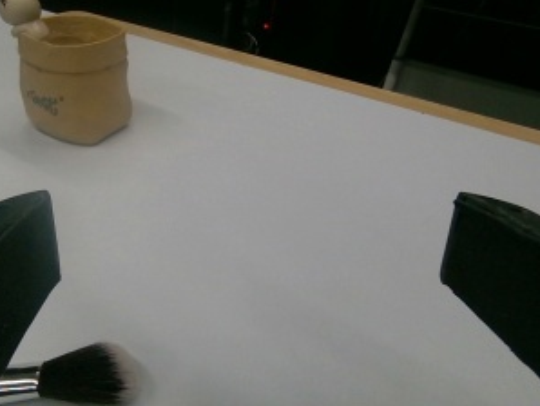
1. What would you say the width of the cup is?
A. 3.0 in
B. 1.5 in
A
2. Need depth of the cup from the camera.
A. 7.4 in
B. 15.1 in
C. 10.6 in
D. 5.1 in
C
